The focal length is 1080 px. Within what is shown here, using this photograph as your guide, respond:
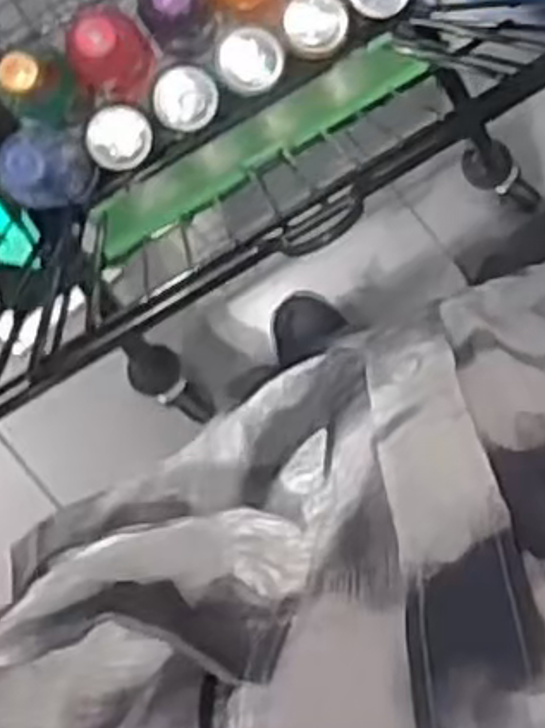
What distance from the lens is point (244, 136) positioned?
93.4 centimetres

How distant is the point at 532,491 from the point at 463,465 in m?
0.022

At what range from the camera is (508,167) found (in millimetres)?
1315

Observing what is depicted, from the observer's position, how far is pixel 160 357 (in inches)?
52.26

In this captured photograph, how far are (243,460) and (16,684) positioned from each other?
14.1 cm

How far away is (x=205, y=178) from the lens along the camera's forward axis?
2.942ft

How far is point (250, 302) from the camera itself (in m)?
1.457

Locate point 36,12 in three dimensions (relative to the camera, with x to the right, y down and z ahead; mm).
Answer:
(-226, -338, 1038)

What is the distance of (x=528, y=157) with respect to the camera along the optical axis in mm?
1397

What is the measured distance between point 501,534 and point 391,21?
0.711 meters

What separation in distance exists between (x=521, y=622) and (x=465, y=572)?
3.1 centimetres

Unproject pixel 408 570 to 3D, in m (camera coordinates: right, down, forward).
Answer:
(0.038, 0.055, 0.302)

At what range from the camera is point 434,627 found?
0.274 metres

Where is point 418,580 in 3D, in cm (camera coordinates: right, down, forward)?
(3.9, 5.7, 29.5)

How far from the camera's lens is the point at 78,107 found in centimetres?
97.5

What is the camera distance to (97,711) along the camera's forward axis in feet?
1.194

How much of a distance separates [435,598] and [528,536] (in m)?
0.031
